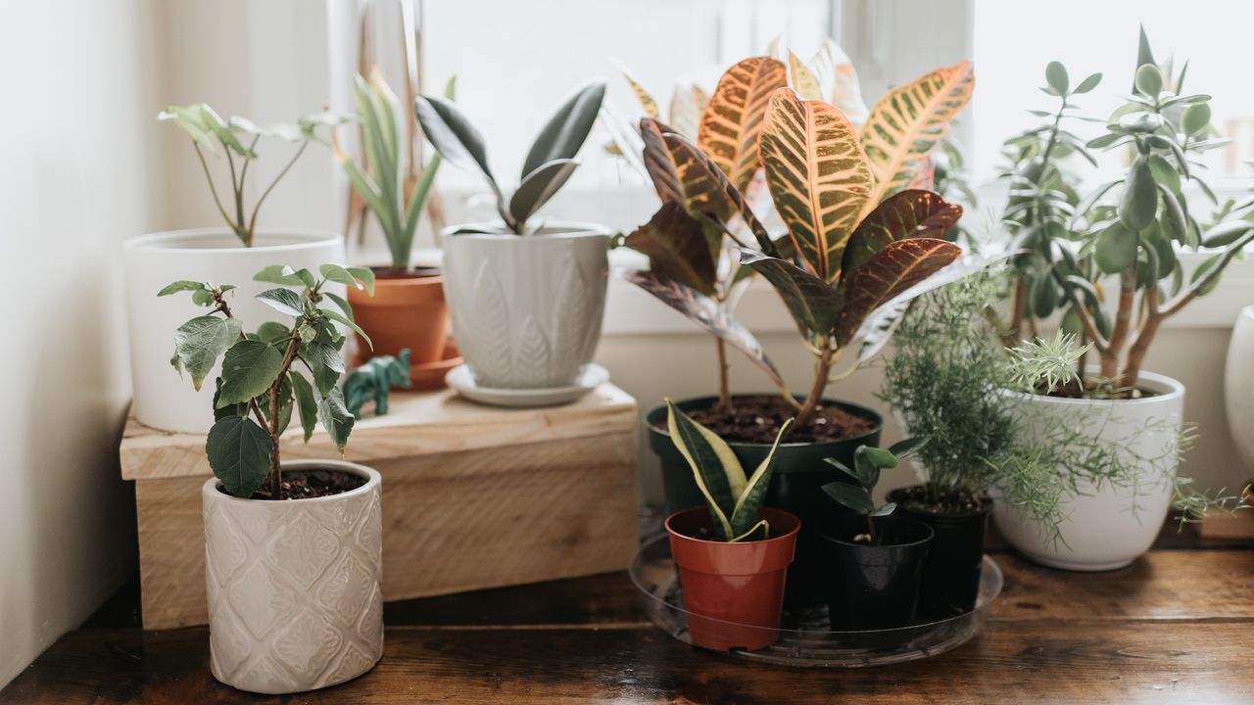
Operator: If I'm looking through this camera, how far away is the clear plastic tray at (813, 626) in feet?
Robot: 4 feet
Operator: Depth estimate for the gray textured ceramic pot at (527, 303), please. Measure in feet.
Robot: 4 feet
